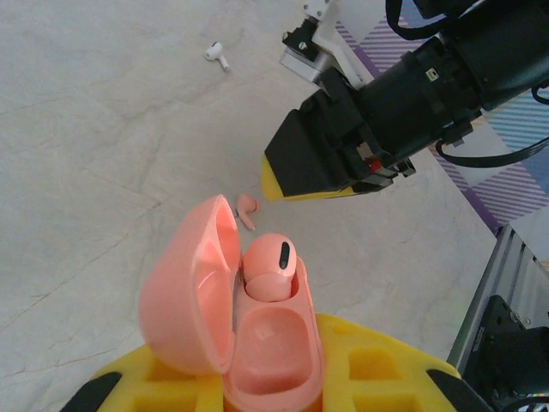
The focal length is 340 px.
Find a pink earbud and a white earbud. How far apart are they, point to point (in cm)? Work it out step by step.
Pink earbud: pixel (269, 262), depth ≈ 8.9 cm
White earbud: pixel (214, 53), depth ≈ 36.9 cm
Offset in the image plane ≈ 19.3 cm
Depth offset = 36.9 - 8.9 = 28.0 cm
Straight-line distance = sqrt(offset in the image plane^2 + depth offset^2) = sqrt(19.3^2 + 28.0^2) = 34.0 cm
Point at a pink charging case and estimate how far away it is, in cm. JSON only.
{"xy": [269, 360], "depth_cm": 7.1}
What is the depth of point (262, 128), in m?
0.37
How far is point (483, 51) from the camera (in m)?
0.17
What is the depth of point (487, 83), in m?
0.18
